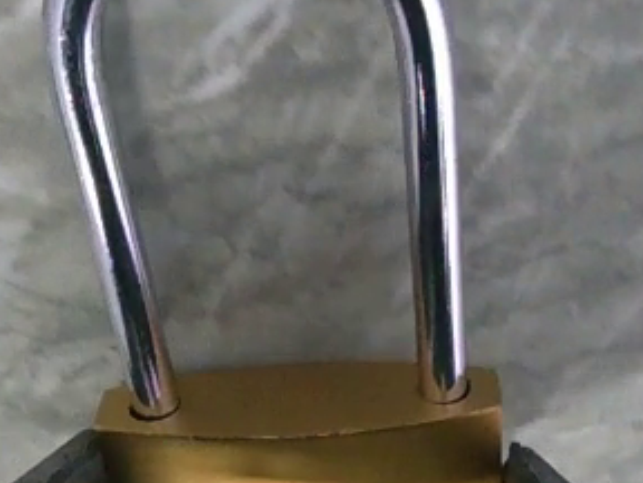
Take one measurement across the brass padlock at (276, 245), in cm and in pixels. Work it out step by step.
Physical size ≈ 4.5 cm
Edge pixels: (103, 268), (455, 223)
Apparent size = √((455 - 103)² + (268 - 223)²) = 355 px
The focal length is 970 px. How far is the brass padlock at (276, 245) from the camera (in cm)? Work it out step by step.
Depth = focal length × physical size / apparent size = 970 × 4.5 / 355 = 12.3 cm
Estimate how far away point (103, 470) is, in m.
0.14
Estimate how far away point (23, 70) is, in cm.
11.2
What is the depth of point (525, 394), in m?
0.15
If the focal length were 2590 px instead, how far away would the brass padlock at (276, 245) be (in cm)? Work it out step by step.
Depth = focal length × physical size / apparent size = 2590 × 4.5 / 355 = 32.8 cm
